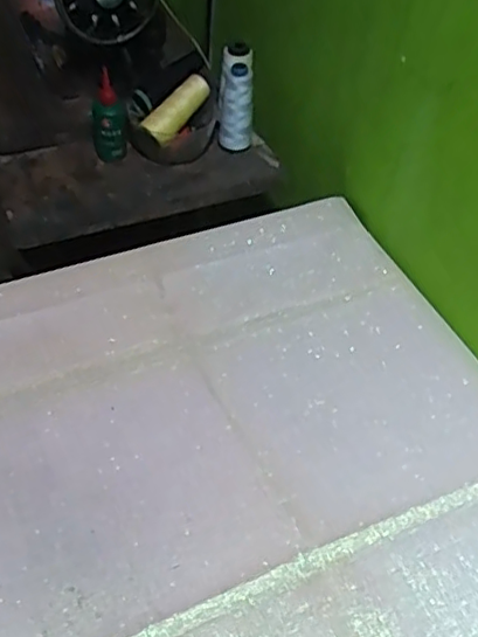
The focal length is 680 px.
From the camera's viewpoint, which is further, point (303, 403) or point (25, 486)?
point (303, 403)

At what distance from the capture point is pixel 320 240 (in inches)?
34.16

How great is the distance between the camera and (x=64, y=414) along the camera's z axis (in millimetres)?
678

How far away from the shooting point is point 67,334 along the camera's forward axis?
29.98 inches

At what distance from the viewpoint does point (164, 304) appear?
2.596 ft

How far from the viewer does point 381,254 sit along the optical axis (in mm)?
858

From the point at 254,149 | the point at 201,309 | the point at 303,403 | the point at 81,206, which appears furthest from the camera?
the point at 254,149

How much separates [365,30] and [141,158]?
0.332m

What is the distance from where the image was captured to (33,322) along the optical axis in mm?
766

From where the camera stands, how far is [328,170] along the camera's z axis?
0.949 metres

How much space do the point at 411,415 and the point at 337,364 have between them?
0.325ft

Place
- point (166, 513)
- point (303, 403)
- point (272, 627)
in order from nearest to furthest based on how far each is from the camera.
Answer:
point (272, 627) < point (166, 513) < point (303, 403)

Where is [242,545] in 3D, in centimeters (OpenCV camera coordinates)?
(0.3, 20.2, 59.5)

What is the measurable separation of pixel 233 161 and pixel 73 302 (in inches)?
14.10

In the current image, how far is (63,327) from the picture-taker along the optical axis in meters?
0.769

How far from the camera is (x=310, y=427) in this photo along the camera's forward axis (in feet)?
2.264

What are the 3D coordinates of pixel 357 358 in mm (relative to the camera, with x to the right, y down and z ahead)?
(130, 45, 759)

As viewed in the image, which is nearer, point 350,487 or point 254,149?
point 350,487

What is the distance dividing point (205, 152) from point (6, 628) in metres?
0.695

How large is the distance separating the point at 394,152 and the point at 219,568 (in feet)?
1.710

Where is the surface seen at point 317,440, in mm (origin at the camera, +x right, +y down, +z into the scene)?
(79, 122, 682)

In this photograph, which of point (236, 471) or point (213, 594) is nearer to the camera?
point (213, 594)

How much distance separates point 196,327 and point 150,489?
0.676 feet
